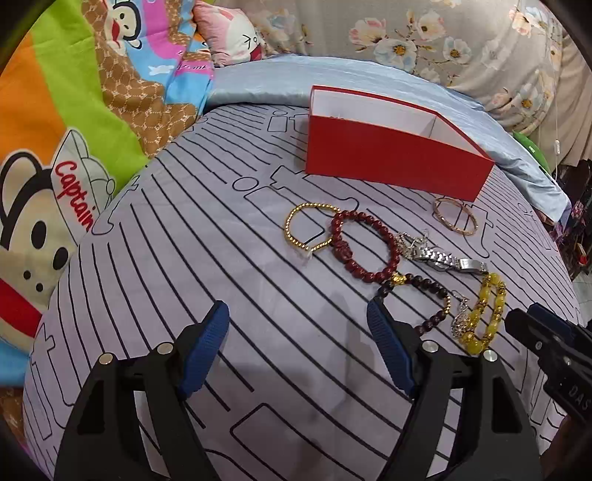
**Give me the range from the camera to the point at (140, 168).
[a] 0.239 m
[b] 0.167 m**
[a] 0.239 m

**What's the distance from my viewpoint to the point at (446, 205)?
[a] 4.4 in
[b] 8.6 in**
[b] 8.6 in

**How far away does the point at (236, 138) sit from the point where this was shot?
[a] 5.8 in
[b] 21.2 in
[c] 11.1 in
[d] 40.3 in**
[c] 11.1 in

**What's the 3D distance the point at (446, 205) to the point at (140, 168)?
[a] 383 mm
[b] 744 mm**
[a] 383 mm

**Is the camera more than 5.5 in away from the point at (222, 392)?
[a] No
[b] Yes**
[a] No

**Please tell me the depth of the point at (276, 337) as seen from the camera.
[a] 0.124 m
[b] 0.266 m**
[a] 0.124 m

